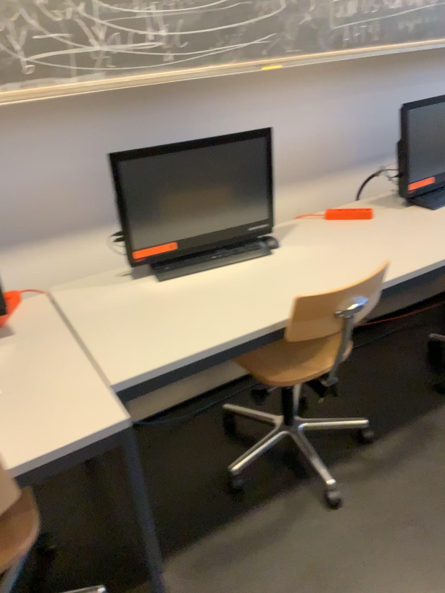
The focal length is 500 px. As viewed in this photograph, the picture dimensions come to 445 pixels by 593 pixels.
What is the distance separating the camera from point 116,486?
1.85m

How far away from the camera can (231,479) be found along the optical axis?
183 centimetres

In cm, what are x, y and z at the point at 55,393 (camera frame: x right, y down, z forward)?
(-39, 25, 118)

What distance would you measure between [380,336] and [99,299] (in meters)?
1.58

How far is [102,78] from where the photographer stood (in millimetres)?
1562

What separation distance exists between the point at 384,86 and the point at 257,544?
213cm

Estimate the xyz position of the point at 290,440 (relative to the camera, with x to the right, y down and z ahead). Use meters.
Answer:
(0.27, 0.59, 1.96)

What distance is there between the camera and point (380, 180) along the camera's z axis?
2527mm

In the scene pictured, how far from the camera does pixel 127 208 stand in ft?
5.49

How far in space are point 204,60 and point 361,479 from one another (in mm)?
1572

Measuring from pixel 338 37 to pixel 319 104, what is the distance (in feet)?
1.27

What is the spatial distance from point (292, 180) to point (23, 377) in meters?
1.59

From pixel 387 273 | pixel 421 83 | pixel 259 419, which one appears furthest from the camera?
pixel 421 83

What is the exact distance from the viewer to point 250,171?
1787 millimetres

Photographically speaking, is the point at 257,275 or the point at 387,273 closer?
the point at 387,273

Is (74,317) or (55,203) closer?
(74,317)

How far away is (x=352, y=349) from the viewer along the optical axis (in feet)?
8.21

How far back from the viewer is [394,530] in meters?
1.58

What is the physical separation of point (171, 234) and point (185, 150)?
0.29m

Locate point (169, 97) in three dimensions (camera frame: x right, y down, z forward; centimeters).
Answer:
(-20, -75, 194)

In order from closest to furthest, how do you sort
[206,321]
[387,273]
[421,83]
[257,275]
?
[206,321], [387,273], [257,275], [421,83]

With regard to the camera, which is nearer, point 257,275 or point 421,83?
point 257,275

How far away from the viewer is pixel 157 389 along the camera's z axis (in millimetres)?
2248
